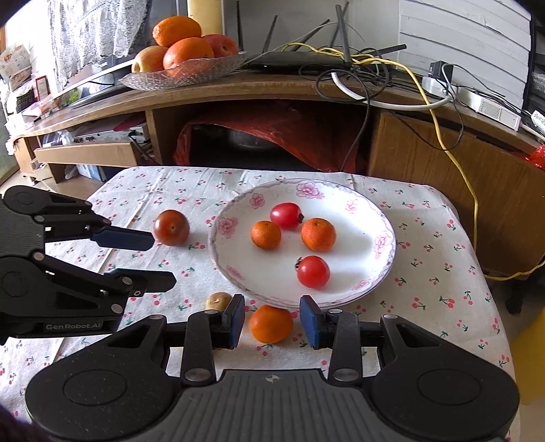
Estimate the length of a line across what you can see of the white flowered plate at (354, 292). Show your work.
Real size ≈ 17.5 cm
Edge pixels: (208, 236), (395, 253)
Size in pixels = sqrt((395 - 208)^2 + (253 - 236)^2) = 188 px
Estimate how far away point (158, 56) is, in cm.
30.7
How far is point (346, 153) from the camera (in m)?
0.46
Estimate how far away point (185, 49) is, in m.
0.28
